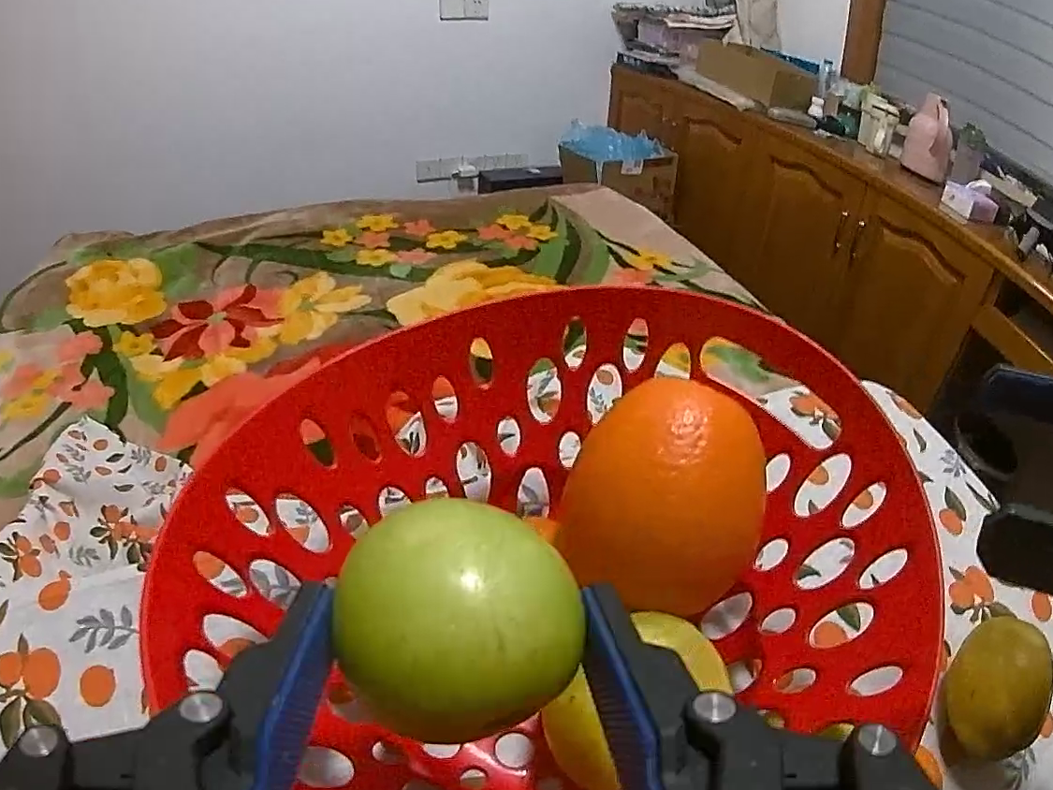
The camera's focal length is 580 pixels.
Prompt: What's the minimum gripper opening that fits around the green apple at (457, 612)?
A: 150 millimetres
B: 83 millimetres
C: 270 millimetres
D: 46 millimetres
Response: D

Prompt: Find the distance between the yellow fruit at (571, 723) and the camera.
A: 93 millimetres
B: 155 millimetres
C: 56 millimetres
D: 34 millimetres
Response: B

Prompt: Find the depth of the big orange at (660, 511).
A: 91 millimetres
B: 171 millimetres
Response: B

